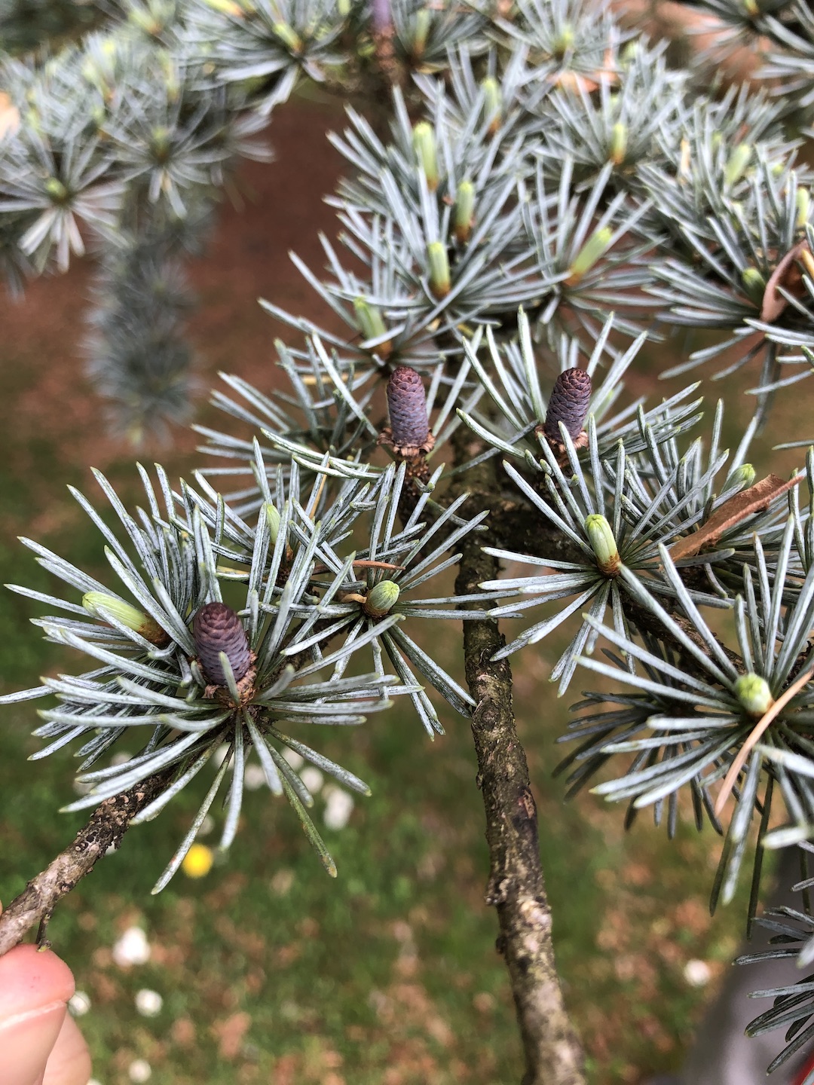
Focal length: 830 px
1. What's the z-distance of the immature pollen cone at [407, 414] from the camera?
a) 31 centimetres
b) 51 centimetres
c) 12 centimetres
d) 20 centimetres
c
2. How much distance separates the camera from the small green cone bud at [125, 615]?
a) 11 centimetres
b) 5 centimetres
a
